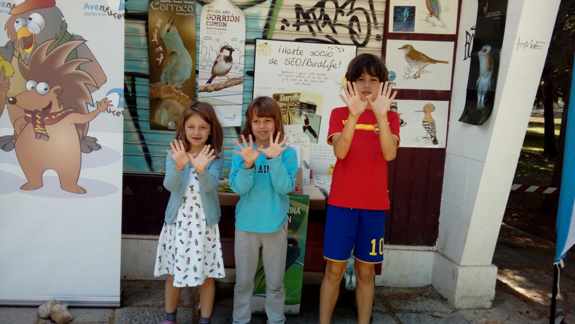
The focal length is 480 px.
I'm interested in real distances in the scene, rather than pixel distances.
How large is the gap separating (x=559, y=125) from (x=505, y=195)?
1744 cm

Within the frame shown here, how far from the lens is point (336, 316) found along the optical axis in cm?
385

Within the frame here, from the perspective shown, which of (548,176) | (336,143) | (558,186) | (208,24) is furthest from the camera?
(548,176)

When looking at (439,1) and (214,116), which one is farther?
(439,1)

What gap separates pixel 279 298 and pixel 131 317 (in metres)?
1.17

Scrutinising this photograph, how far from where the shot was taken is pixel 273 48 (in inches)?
163

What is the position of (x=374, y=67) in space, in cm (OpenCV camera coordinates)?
(55, -59, 301)

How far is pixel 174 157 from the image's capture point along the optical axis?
3.00m

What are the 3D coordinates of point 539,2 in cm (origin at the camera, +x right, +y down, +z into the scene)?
(182, -115, 346)

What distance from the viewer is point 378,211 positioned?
3.17m

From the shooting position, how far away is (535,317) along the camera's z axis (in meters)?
4.02

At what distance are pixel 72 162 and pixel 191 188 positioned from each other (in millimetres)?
1019

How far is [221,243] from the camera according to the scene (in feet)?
11.7

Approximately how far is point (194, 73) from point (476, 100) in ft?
7.73

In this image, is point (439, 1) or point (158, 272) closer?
point (158, 272)

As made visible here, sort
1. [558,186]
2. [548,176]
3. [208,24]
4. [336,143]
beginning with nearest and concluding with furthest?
[336,143] < [208,24] < [558,186] < [548,176]

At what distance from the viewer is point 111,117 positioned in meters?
3.55

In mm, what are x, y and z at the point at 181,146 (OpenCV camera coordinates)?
(-671, -98, 3027)

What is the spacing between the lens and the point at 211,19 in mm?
4066

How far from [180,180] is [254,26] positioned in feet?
5.60

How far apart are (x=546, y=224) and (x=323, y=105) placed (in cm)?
513

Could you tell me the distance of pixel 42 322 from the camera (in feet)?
11.2

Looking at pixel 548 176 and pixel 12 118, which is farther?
pixel 548 176
